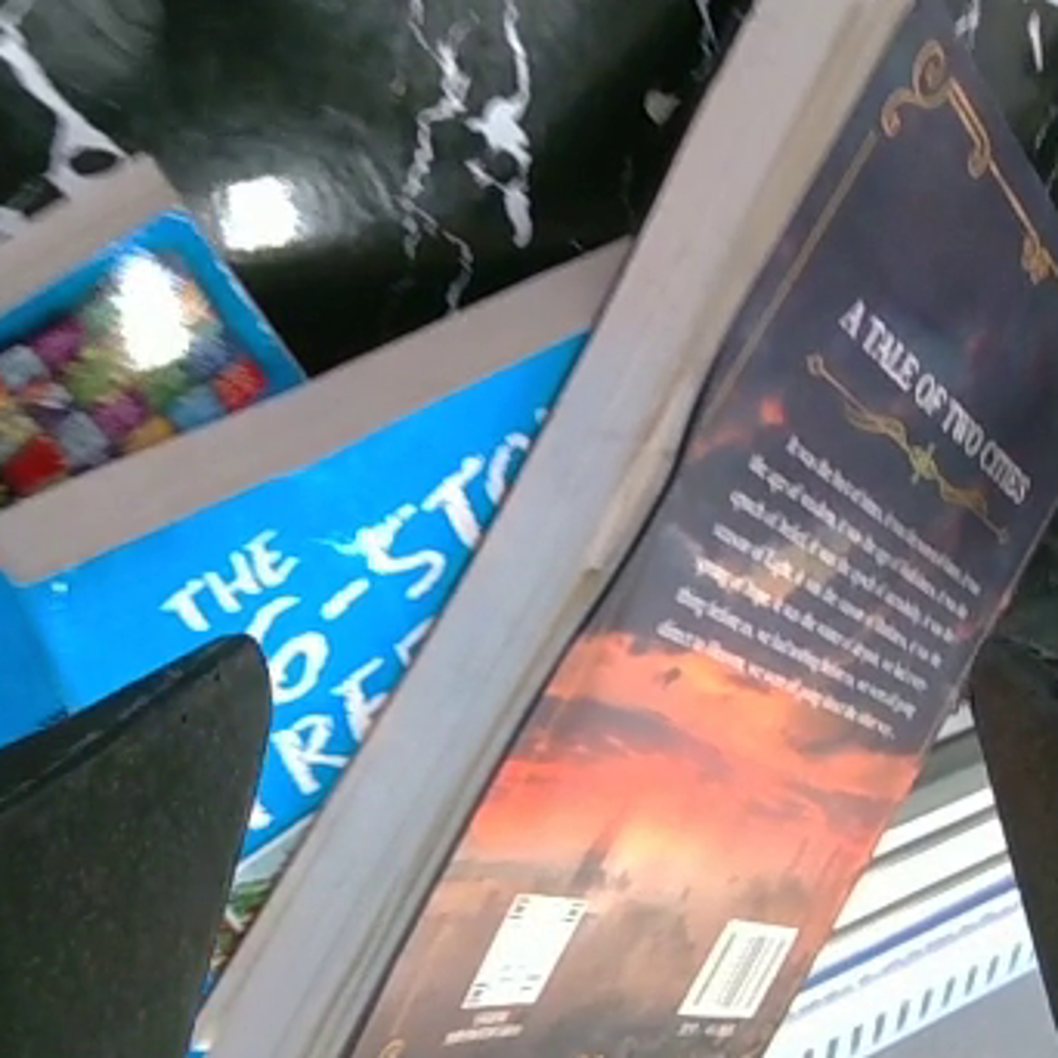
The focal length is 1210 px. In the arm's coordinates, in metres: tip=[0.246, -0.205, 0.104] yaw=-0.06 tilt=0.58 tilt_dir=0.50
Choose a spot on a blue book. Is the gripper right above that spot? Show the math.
Blue book: pixel (313, 527)
Going straight down, the gripper lands at: (460, 447)
Error right in the image ≈ -0.026 m
Error up in the image ≈ -0.004 m
Image right, in the arm's axes = (cos(yaw), sin(yaw)) = (cos(-0.06), sin(-0.06)) = (0.998, -0.060)
Image up, in the arm's axes = (-sin(yaw), cos(yaw)) = (0.060, 0.998)
Move = error right × image right + error up × image up = -0.026 × (0.998, -0.060) + (-0.004) × (0.060, 0.998) = (-0.026, -0.002) m
Target = tip + move = (0.246, -0.205) + (-0.026, -0.002) = (0.220, -0.207) m
Length of the move = √((-0.026)² + (-0.002)²) = 0.026 m
Lined up (within 0.02 m)? 0.026 ≥ 0.02, so no
